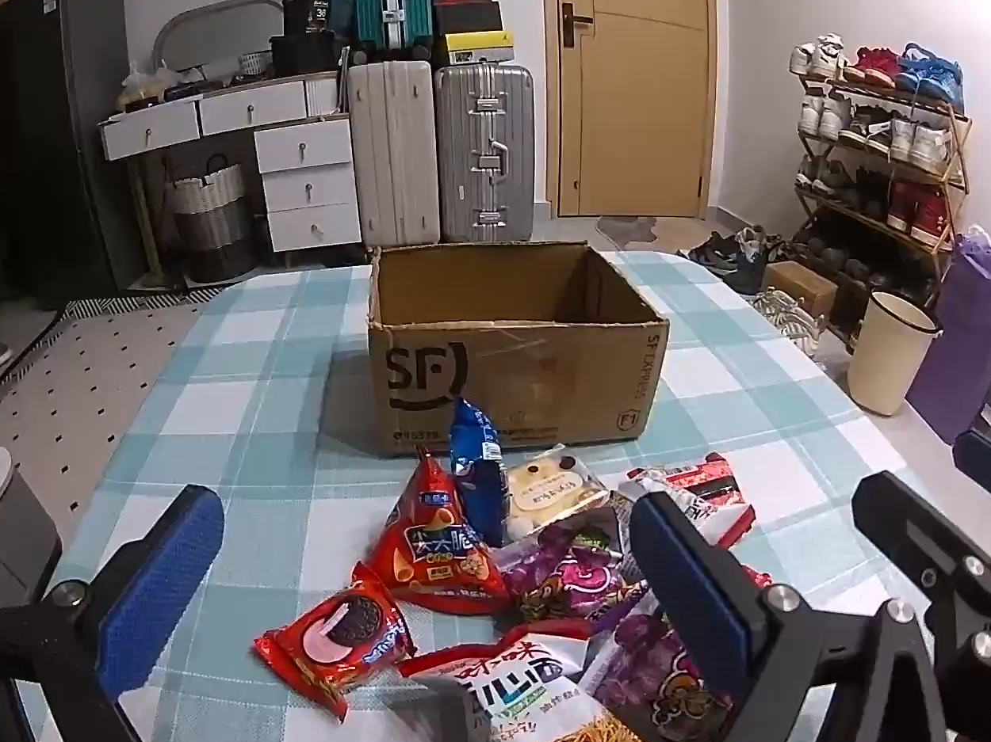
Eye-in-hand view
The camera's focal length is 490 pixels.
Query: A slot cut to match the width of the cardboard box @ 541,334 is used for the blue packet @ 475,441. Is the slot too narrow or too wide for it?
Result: Too wide.
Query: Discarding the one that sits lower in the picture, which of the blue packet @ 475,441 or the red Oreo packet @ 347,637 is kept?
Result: The blue packet.
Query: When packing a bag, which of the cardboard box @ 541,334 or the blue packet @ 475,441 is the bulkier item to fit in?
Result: The cardboard box.
